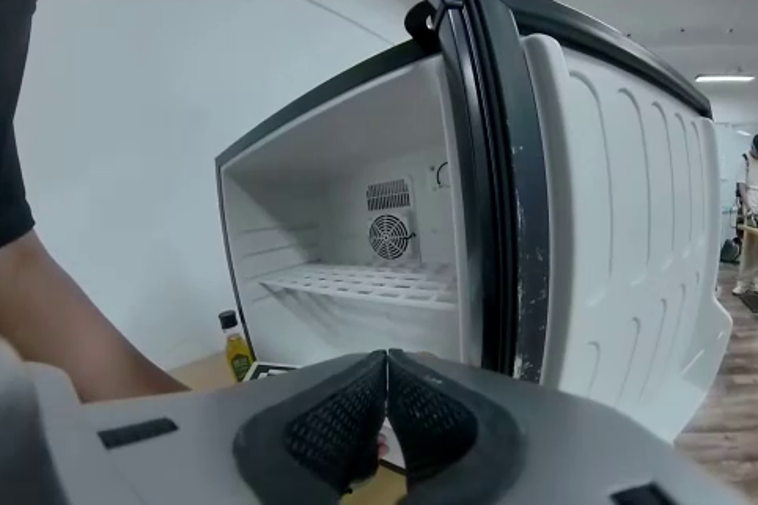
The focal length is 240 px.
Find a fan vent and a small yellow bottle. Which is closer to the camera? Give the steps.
Fan vent: at (389, 236), depth ~ 41.1 cm
Small yellow bottle: at (239, 356), depth ~ 37.0 cm
Comparison: 37.0 < 41.1
Answer: small yellow bottle
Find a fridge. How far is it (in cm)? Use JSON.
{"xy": [497, 194], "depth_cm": 9.8}
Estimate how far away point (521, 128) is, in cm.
9.1
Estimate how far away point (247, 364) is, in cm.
37.6
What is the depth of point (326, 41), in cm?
86.8
